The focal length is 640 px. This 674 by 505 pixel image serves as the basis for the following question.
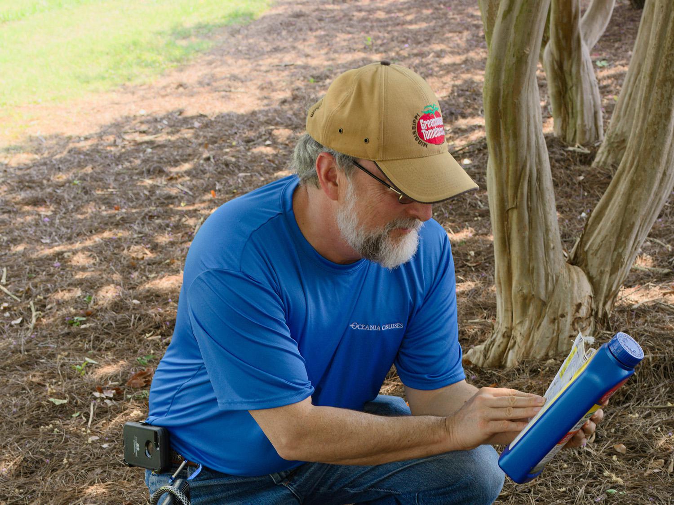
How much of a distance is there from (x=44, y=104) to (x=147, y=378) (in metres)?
7.94

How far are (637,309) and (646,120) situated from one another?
1.22 metres

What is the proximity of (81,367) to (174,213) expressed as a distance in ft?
8.29

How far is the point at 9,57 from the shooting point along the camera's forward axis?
12.7m

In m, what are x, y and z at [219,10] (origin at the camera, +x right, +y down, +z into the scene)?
(-2.86, -5.87, 15.56)

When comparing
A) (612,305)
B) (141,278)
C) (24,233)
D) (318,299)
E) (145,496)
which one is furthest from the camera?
(24,233)

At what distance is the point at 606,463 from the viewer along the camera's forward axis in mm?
2914

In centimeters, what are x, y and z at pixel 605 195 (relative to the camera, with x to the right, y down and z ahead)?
(145, -31, 348)

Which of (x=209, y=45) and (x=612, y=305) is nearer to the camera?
(x=612, y=305)

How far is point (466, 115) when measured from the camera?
7.80 metres

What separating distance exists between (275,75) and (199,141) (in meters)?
3.13

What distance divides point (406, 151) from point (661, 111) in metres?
1.82

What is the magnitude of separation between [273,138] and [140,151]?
1690 millimetres

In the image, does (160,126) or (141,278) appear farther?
(160,126)

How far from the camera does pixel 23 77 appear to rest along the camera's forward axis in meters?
11.6

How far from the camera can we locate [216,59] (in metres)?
12.3

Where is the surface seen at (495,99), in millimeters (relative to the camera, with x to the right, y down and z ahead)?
(759, -730, 3070)

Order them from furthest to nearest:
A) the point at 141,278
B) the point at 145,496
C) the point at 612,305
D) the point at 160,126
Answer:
1. the point at 160,126
2. the point at 141,278
3. the point at 612,305
4. the point at 145,496

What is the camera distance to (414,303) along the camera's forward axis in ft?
7.72

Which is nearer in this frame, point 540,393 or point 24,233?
point 540,393

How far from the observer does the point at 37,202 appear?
6.88 meters

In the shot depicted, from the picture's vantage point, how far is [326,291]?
219 centimetres

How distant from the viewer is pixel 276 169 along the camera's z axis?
7.25 meters
